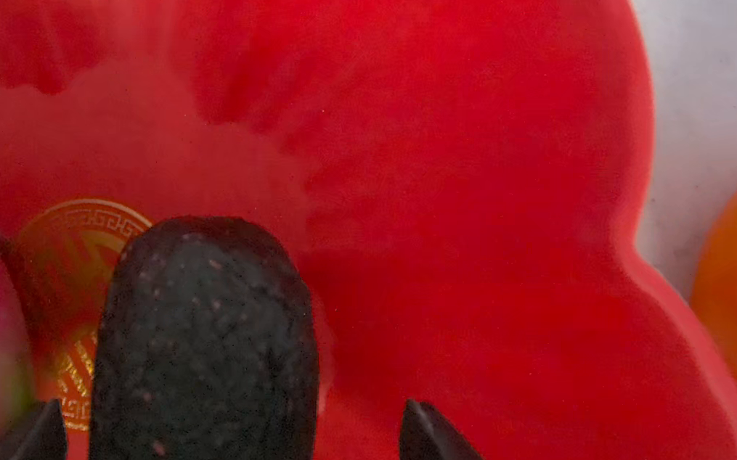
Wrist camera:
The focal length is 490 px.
distance from camera to the spot at pixel (224, 323) = 9 centimetres
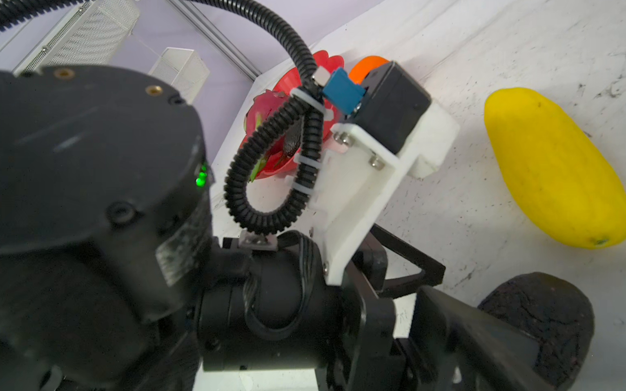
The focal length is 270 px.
distance from camera to the spot at pixel (187, 263) = 8 centimetres
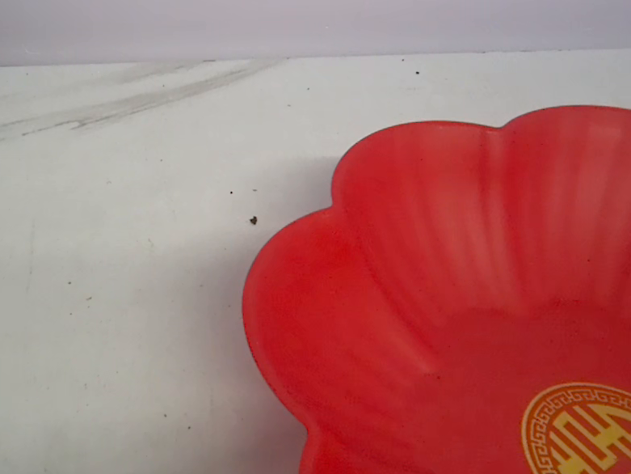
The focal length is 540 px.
distance from camera to the spot at pixel (134, 52) = 41 centimetres
